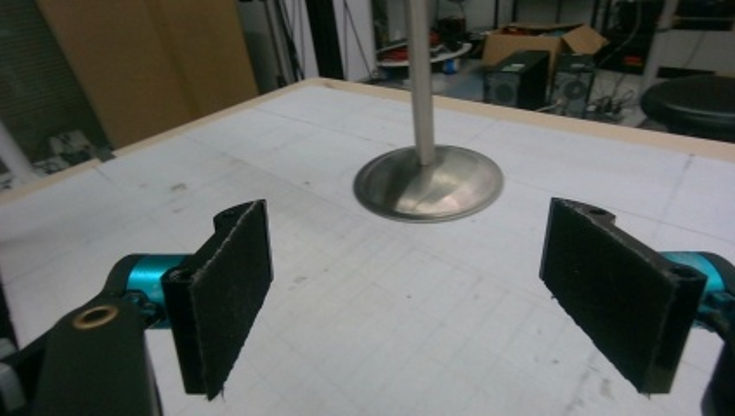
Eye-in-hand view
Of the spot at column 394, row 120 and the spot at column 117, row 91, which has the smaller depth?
spot at column 394, row 120
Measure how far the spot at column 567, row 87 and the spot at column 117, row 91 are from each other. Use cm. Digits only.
217.8
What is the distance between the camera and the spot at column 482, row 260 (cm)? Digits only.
27.7
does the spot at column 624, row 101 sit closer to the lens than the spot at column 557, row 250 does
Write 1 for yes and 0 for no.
0
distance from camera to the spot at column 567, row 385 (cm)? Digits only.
19.4
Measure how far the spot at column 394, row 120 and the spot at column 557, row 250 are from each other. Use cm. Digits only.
44.8
